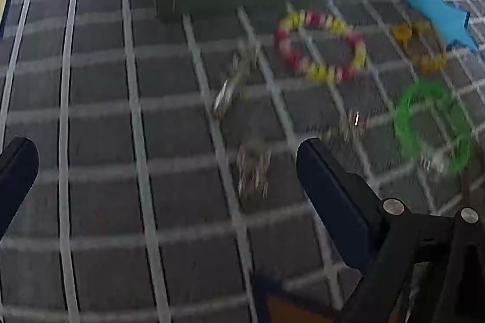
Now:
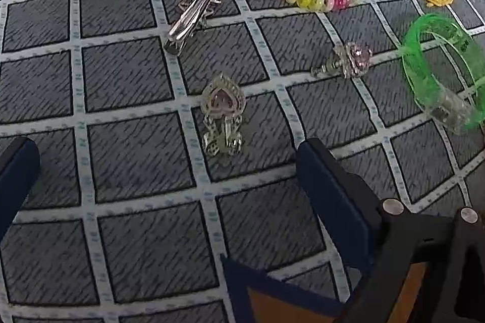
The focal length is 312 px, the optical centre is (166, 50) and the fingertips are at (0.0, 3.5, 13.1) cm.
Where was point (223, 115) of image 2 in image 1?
[254, 169]
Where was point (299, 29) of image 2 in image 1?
[312, 97]
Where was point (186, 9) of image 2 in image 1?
[226, 82]
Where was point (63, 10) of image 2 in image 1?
[121, 71]
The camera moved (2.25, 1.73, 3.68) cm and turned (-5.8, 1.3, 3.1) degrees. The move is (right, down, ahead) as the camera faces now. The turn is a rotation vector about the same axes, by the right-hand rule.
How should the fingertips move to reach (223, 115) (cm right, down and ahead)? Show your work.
In image 1: (254, 169)
Lens distortion: too large to triangulate
Depth ≈ 12.2 cm
Right of the camera = (x - centre x) · depth / focal length = (223 - 166) · 12.2 / 312 = 2.2 cm
Down from the camera = (y - centre y) · depth / focal length = (115 - 50) · 12.2 / 312 = 2.5 cm
Offset = (right, down, depth) - fingertips = (2.2, 2.5, 12.2) - (0.0, 3.5, 13.1) = (2.2, -1.0, -0.9) cm
Between the fingers? maybe
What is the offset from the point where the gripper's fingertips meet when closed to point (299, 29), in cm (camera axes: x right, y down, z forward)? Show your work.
In image 1: (312, 97)
Lens distortion: too large to triangulate
Depth ≈ 14.8 cm
Right of the camera ≈ 6.7 cm
Down from the camera ≈ -1.1 cm
Offset = (right, down, depth) - fingertips = (6.7, -1.1, 14.8) - (0.0, 3.5, 13.1) = (6.7, -4.6, 1.7) cm
Between the fingers? no
